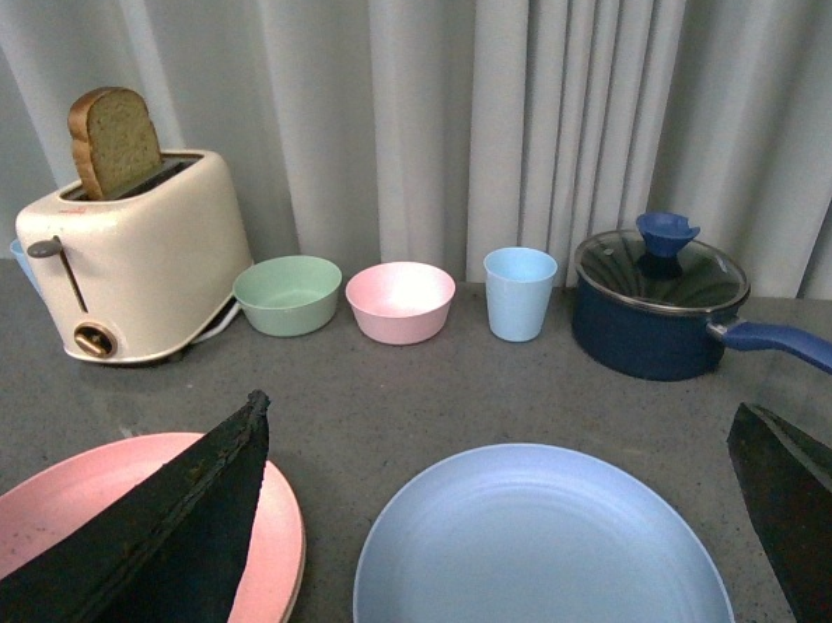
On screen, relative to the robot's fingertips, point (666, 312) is higher.
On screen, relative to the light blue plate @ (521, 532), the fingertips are higher.
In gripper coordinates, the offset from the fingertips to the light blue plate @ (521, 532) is 43 mm right, 271 mm down and 178 mm forward.
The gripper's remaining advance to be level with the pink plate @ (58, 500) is 186 mm.
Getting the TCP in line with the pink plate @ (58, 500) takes 283 mm left and 250 mm down.
